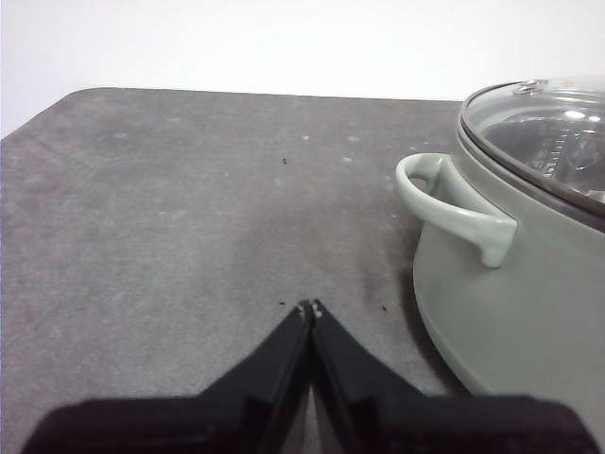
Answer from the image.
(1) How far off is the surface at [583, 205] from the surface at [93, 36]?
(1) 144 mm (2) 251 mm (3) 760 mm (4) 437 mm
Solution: 3
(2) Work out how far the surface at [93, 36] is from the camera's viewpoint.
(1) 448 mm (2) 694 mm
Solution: 2
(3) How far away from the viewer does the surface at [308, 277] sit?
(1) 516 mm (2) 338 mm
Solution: 2
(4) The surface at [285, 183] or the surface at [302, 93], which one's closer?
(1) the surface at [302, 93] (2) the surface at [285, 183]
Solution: 2
